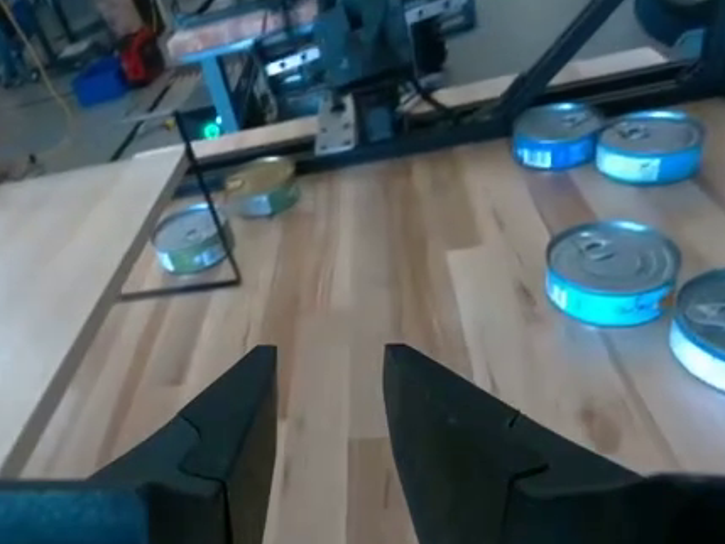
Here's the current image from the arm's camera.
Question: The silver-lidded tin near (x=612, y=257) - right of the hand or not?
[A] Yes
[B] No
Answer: A

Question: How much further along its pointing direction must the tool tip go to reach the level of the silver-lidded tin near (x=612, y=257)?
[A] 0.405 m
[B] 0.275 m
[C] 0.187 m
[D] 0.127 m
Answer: B

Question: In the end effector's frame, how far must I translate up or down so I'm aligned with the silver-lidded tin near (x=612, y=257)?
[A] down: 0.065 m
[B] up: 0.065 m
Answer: A

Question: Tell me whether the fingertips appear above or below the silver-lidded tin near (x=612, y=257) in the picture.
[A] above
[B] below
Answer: B

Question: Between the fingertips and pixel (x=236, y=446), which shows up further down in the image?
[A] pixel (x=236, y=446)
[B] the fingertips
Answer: A

